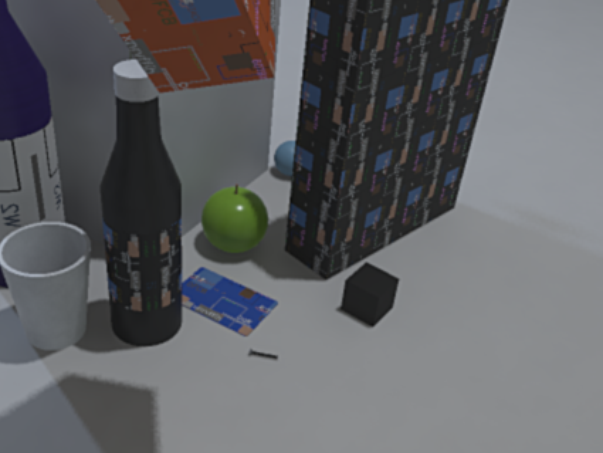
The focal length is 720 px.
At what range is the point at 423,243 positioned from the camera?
741 mm

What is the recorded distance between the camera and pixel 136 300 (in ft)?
1.826

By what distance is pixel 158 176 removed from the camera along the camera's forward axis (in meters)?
0.506

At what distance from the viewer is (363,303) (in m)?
0.626

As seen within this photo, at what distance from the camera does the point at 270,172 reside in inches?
32.53

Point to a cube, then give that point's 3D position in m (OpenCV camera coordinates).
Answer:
(369, 294), at (0.058, 0.058, 0.618)

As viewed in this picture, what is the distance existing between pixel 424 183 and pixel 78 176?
1.102 feet

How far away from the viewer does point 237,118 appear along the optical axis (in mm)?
725

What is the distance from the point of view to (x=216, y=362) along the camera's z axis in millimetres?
580

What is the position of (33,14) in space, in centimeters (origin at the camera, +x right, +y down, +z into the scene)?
(-22.3, -17.6, 58.7)

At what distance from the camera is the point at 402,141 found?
2.143ft

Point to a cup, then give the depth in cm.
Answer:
(51, 294), 53.0 cm

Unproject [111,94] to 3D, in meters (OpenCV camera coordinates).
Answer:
(-0.157, -0.109, 0.585)
